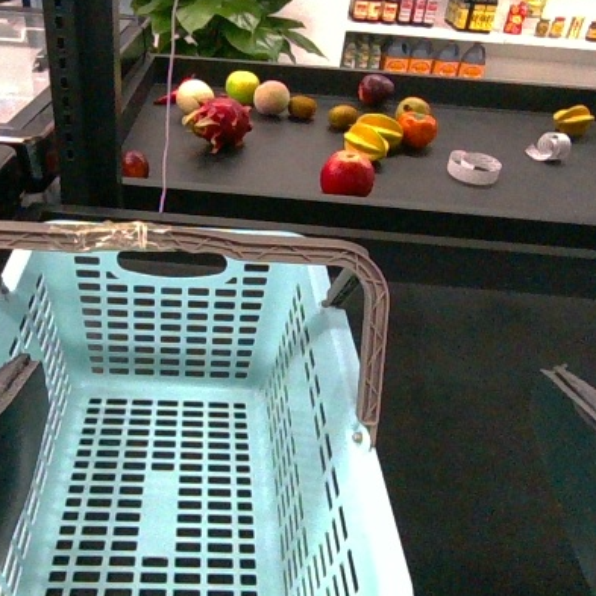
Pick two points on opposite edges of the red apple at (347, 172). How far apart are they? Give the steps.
Actual size ≈ 9.1 cm
Edge pixels: (322, 170), (373, 175)
Size in the image = √((373 − 322)² + (175 − 170)²) = 51 px
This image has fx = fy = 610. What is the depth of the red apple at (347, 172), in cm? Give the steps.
Distance from the camera = focal length × actual size ÷ size in the image = 610 × 9.1 ÷ 51 = 108.8 cm
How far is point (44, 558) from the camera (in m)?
0.508
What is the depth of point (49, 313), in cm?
59.6
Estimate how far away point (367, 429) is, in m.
0.394
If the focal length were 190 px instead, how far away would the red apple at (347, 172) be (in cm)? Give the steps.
Distance from the camera = focal length × actual size ÷ size in the image = 190 × 9.1 ÷ 51 = 33.9 cm
